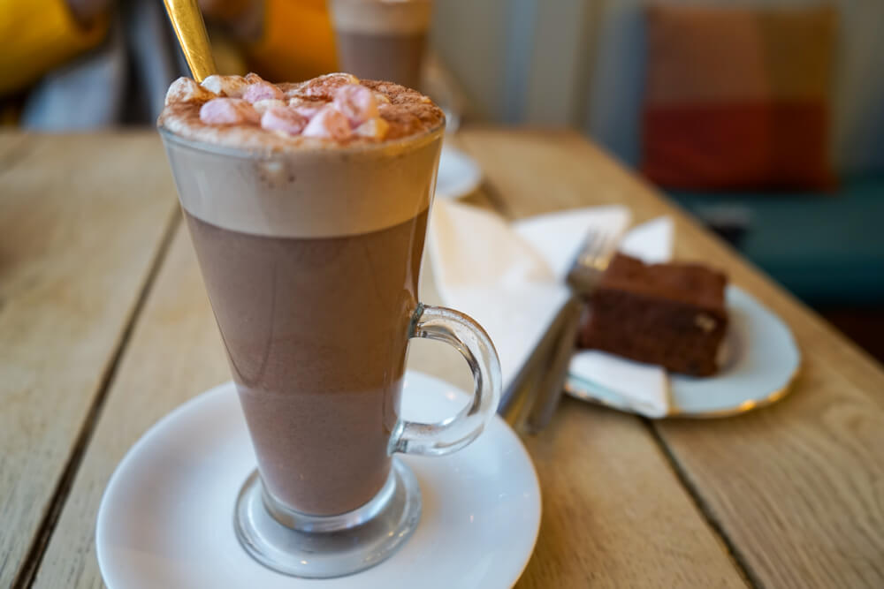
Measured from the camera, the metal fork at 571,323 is 0.46 m away.
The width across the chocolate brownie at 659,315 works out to 0.06 m.
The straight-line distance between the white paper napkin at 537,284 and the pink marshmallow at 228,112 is 0.25 m.
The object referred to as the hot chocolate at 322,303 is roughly 0.16 m long.
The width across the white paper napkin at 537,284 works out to 0.15 m.
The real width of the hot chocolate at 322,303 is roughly 0.09 m.
